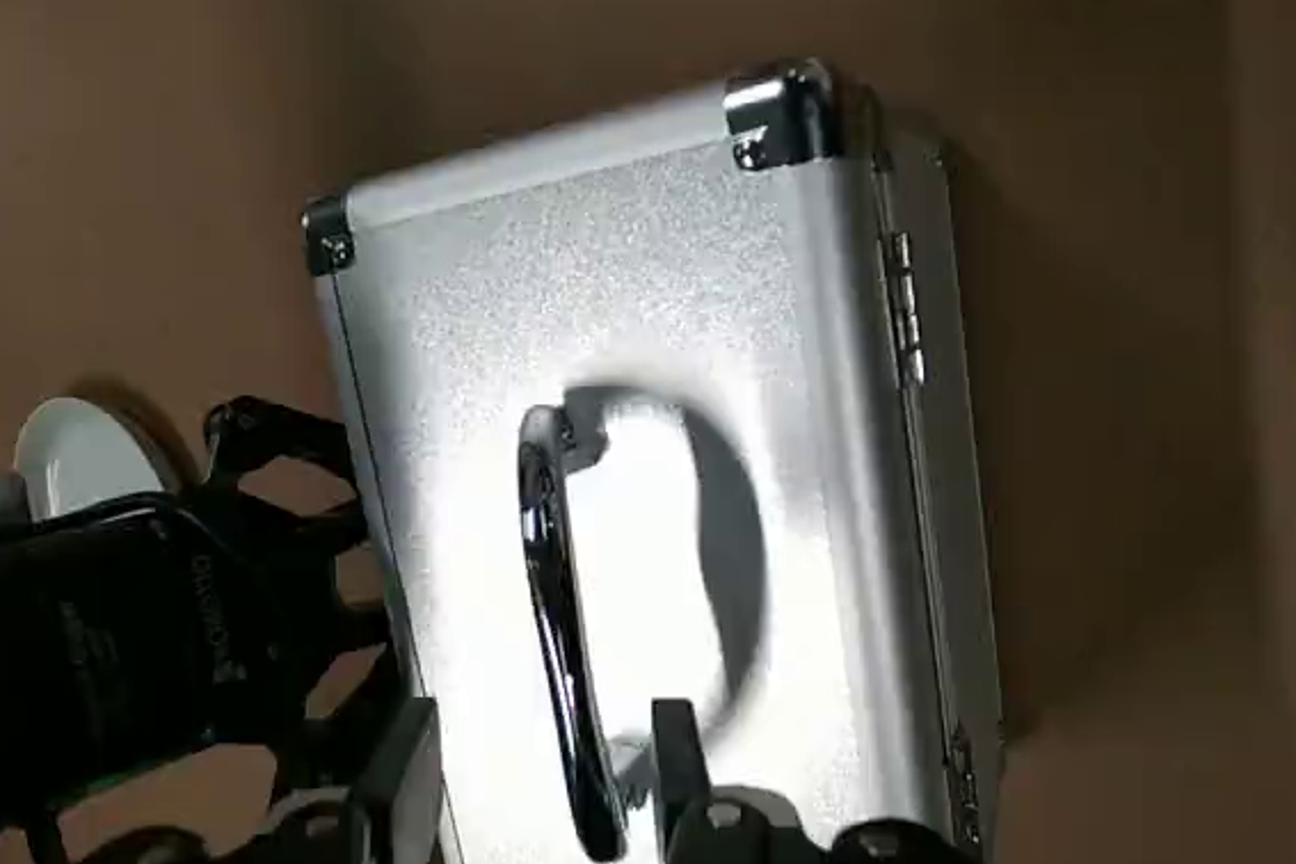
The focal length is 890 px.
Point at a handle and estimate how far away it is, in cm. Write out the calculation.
Location: (545, 435)
Edges: (538, 408), (597, 861)
Size in pixels = sqrt((597 - 538)^2 + (861 - 408)^2) = 457 px
True size: about 10.6 cm
Depth = focal length * true size / size in pixels = 890 * 10.6 / 457 = 20.6 cm
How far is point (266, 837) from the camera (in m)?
0.107
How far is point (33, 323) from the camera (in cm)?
60.4
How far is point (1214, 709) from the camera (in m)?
0.308
